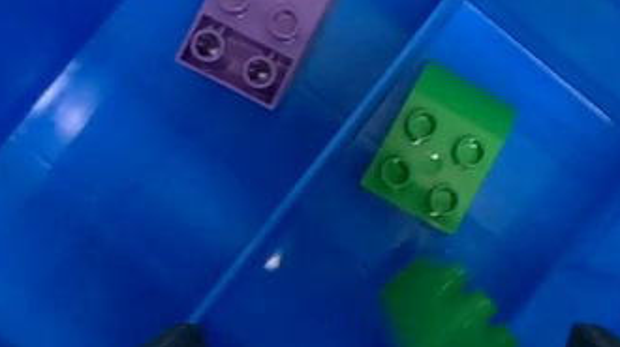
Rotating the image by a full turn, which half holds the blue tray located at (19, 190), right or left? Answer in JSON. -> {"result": "left"}
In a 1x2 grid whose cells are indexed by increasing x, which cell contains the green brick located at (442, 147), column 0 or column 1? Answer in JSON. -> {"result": "column 1"}
